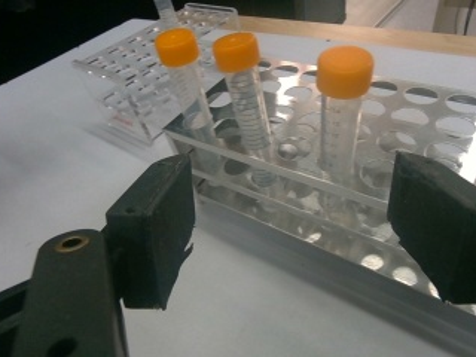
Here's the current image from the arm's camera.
### need width of the orange cap seen at (344, 63)
Answer in mm. Roughly is fine. Format: JSON
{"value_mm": 20}

### What depth does the camera see the orange cap seen at (344, 63) at, in mm? Roughly is fine. Format: JSON
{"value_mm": 117}

